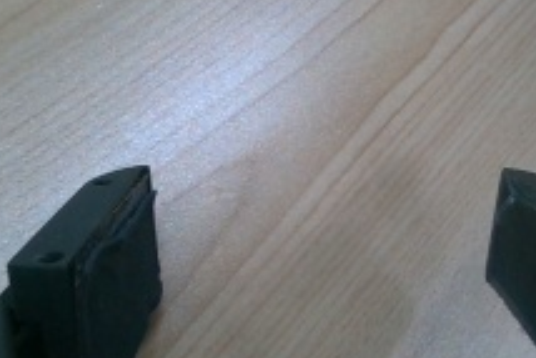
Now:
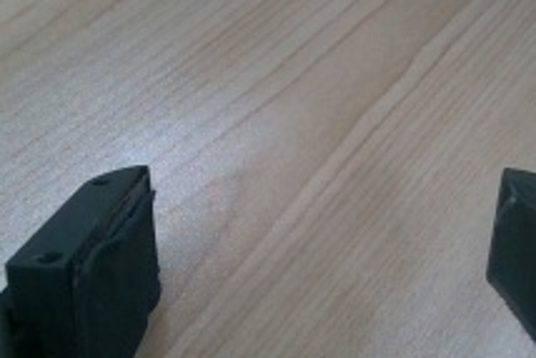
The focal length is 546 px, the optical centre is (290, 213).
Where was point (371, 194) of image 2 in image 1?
[391, 183]
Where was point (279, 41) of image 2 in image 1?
[294, 17]
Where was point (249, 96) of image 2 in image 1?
[262, 75]
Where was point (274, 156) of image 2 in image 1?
[288, 140]
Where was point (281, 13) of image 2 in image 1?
out of view
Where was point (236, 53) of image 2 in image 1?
[249, 29]
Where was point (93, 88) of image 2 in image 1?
[95, 63]
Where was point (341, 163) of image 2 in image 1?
[359, 150]
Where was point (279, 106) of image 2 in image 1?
[294, 87]
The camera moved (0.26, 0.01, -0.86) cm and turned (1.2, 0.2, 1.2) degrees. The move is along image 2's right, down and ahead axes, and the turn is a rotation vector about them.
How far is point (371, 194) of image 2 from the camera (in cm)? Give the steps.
Same point in image 1: (391, 183)
Lens distortion: small
With the camera's turn undone = (391, 183) rotated by (-1.2, -0.2, -1.2) degrees = (388, 192)
Disparity in x = 388 - 371 = 17 px
Pixels from centre = 388 - 290 = 98 px
Depth = (focal length × move right - pixels from centre × move ahead) / disparity = (546 × 0.26 - 98 × (-0.86)) / 17 = (141.96 - (-84.28)) / 17 = 226.24 / 17 = 13.3 cm
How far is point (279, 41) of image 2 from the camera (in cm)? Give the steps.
Same point in image 1: (294, 17)
Lens distortion: small
With the camera's turn undone = (294, 17) rotated by (-1.2, -0.2, -1.2) degrees = (288, 30)
Disparity in y = 30 - 41 = -11 px
Pixels from centre = 30 - 213 = -183 px
Depth = (focal length × move down - pixels from centre × move ahead) / disparity = (546 × 0.01 - (-183) × (-0.86)) / (-11) = (5.46 - 157.38) / (-11) = -151.92 / (-11) = 13.8 cm
